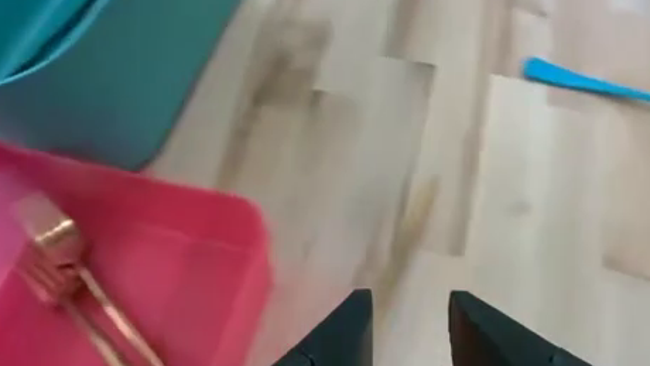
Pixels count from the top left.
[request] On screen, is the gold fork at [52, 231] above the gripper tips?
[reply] Yes.
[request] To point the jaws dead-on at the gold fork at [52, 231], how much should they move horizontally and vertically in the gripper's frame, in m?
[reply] Move the gripper 0.212m to the left and 0.044m down.
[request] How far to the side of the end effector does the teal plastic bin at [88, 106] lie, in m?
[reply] About 0.162m to the left.
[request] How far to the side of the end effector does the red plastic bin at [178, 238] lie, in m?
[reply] About 0.136m to the left.
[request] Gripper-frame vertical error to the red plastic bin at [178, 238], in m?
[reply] Shift 0.052m down.
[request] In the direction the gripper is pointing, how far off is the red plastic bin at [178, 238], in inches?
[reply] Still 7.2in.
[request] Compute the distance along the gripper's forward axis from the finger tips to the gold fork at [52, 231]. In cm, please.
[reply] Approximately 17.3cm.
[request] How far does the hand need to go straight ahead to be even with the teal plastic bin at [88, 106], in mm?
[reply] It's 155mm.
